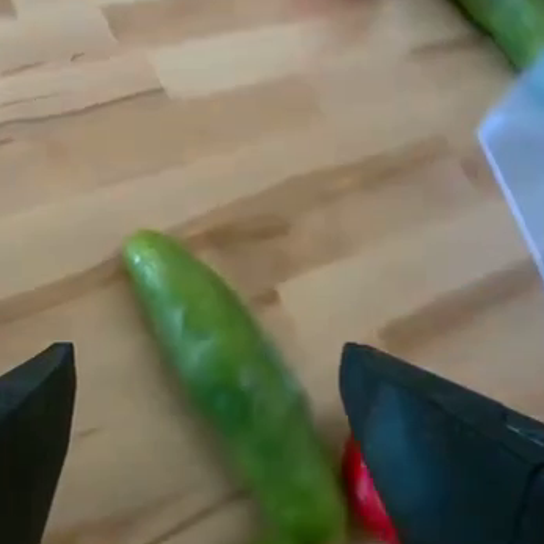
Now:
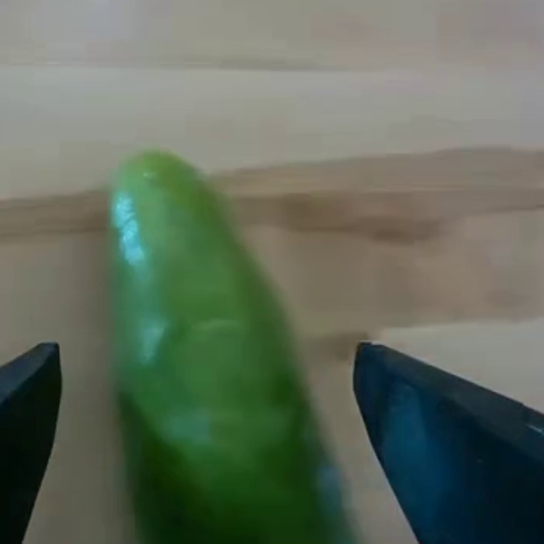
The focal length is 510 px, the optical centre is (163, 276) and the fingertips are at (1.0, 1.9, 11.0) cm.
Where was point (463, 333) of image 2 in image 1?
[316, 277]
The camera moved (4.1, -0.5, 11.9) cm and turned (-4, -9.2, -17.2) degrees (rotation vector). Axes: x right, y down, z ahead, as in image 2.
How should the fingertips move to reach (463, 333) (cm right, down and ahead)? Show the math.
Match in image 1: (316, 277)
Lens distortion: small
With the camera's turn undone = (316, 277) rotated by (4, 9.2, 17.2) degrees = (407, 302)
Disparity in x = 407 − 463 = -56 px
Pixels from centre = 407 − 163 = 244 px
Depth = (focal length × move right − pixels from centre × move ahead) / disparity = (510 × 4.1 − 244 × 11.9) / (-56) = (2091 − 2903.6) / (-56) = -812.6 / (-56) = 14.5 cm
Right of the camera = (x − centre x) × depth / focal length = (463 − 163) × 14.5 / 510 = 8.5 cm
Down from the camera = (y − centre y) × depth / focal length = (333 − 276) × 14.5 / 510 = 1.6 cm
Offset = (right, down, depth) − fingertips = (8.5, 1.6, 14.5) − (1.0, 1.9, 11.0) = (7.5, -0.3, 3.5) cm
Would closing now pinch that exact spot? no
